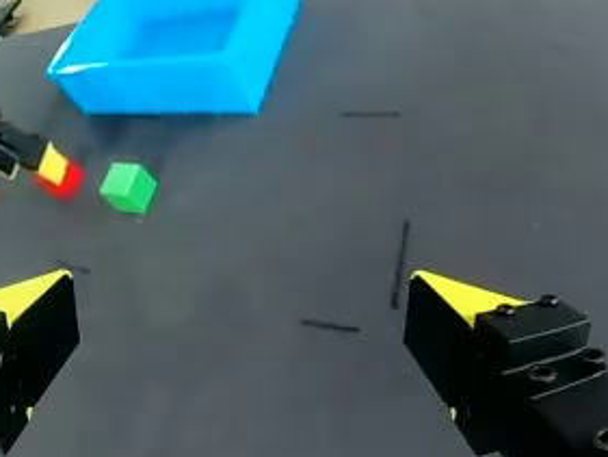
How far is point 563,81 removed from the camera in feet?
0.98

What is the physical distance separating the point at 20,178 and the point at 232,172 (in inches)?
10.57

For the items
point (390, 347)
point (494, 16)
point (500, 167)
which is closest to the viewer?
point (390, 347)

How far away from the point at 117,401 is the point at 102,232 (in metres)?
0.15

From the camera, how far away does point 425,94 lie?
33.6 cm

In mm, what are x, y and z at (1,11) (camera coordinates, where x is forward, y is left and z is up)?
(2432, 2131, 1419)

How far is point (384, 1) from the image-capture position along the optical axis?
0.40 m

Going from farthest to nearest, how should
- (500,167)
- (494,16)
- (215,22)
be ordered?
(215,22)
(494,16)
(500,167)

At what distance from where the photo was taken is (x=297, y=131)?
358 millimetres

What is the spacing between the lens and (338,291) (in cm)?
28.6

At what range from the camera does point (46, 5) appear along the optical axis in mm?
2415

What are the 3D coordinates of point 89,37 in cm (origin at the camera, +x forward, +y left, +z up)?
(42.7, 23.3, 20.0)

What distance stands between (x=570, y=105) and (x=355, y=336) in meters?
0.22

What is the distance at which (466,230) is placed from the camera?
278 mm

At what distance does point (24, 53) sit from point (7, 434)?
0.72m

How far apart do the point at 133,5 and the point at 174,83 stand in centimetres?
20.3

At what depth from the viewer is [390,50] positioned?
0.37 metres

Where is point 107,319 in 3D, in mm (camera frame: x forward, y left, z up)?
(322, 145, -75)

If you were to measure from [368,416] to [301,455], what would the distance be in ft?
0.14

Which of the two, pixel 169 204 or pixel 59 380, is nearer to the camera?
pixel 59 380

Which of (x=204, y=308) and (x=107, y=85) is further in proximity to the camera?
(x=107, y=85)

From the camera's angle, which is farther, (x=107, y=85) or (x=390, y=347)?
(x=107, y=85)

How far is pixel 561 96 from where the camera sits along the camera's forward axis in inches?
11.61
